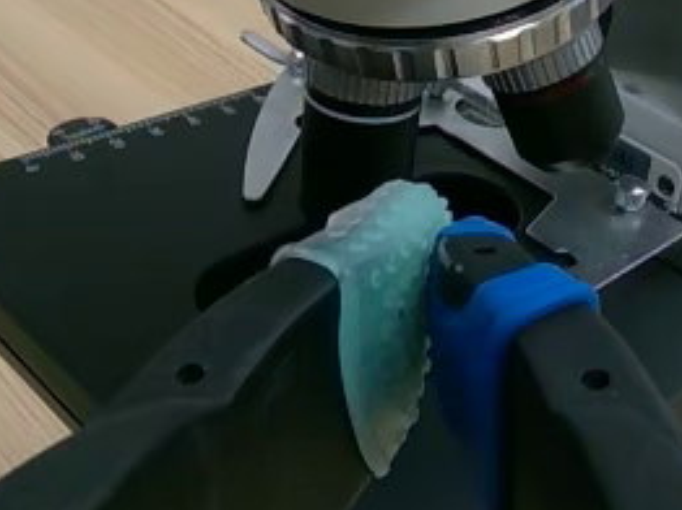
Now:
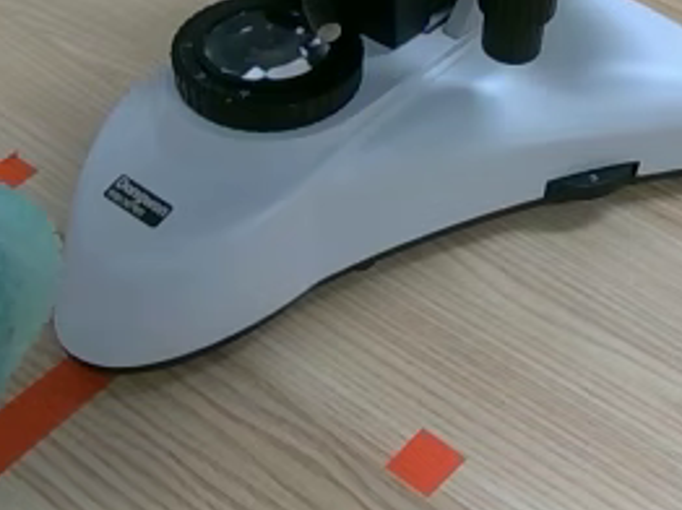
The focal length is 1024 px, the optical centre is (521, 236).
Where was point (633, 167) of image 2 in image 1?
out of view
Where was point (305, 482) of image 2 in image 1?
out of view
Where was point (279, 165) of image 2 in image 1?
out of view
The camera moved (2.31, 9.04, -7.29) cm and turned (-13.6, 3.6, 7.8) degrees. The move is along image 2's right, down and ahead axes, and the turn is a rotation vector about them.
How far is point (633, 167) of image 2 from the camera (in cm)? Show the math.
Same point in image 1: out of view, so can't triangulate
Depth by eye ≈ 42.9 cm
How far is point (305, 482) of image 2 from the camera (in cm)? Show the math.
Same point in image 1: out of view, so can't triangulate
Depth by eye ≈ 33.4 cm
